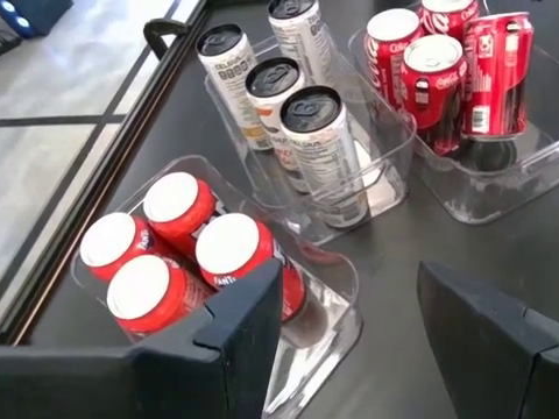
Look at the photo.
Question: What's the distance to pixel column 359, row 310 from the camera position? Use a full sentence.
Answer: Pixel column 359, row 310 sits 37.3 cm from the camera.

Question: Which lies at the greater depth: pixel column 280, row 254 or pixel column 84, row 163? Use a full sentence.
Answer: In terms of distance to the camera, between pixel column 280, row 254 and pixel column 84, row 163 the larger belongs to pixel column 84, row 163.

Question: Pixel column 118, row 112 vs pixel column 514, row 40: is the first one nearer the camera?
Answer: no

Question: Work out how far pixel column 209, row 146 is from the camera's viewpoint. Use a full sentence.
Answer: Measured from the camera, pixel column 209, row 146 is 57.7 cm away.

